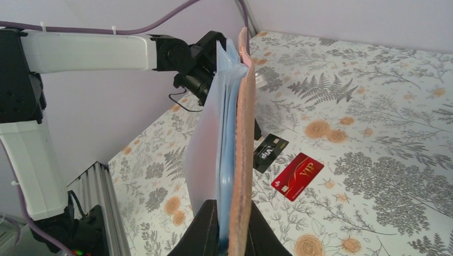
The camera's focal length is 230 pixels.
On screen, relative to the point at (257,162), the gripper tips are lower.
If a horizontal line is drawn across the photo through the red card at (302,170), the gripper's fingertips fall below it.
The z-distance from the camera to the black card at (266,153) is 0.470 m.
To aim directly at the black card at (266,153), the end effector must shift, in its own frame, down.
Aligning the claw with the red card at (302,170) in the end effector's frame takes 0.125 m to the right and 0.168 m down.
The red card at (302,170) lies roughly 0.342 m from the fingertips.
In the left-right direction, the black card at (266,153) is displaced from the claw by 0.069 m to the right.
